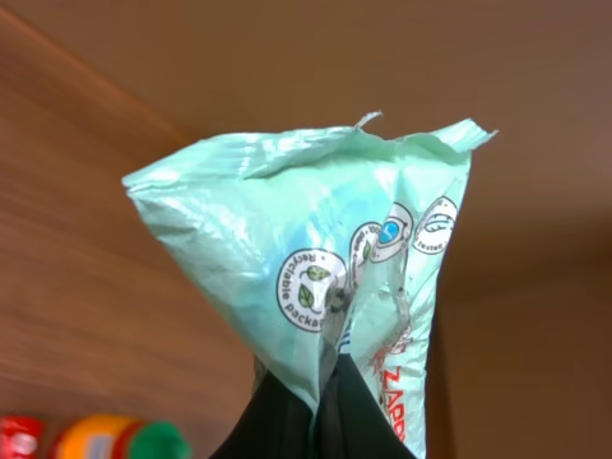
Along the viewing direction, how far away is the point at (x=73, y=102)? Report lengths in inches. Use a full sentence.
Looking through the camera, the point at (x=73, y=102) is about 20.2 inches away.
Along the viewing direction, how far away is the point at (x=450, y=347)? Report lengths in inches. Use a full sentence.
Looking through the camera, the point at (x=450, y=347) is about 38.1 inches away.
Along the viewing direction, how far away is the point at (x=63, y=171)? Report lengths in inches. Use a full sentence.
Looking through the camera, the point at (x=63, y=171) is about 18.7 inches away.
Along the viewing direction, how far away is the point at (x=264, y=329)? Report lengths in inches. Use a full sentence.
Looking through the camera, the point at (x=264, y=329) is about 3.2 inches away.
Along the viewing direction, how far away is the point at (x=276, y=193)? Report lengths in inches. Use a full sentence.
Looking through the camera, the point at (x=276, y=193) is about 3.3 inches away.
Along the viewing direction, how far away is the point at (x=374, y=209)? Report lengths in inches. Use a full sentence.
Looking through the camera, the point at (x=374, y=209) is about 3.6 inches away.
